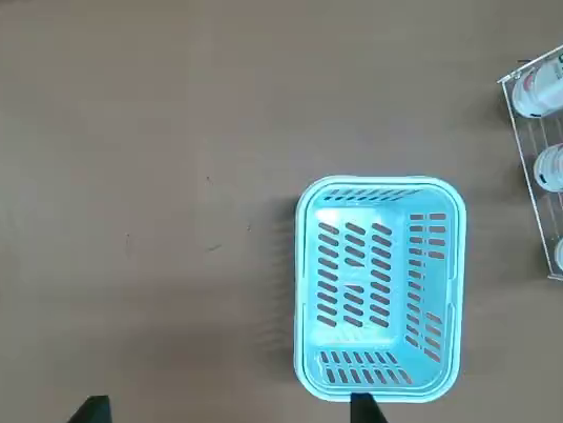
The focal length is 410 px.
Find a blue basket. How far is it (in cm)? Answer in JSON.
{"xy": [378, 287], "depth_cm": 63.9}
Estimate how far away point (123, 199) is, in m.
0.64
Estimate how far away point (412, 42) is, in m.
0.61
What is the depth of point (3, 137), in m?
0.64
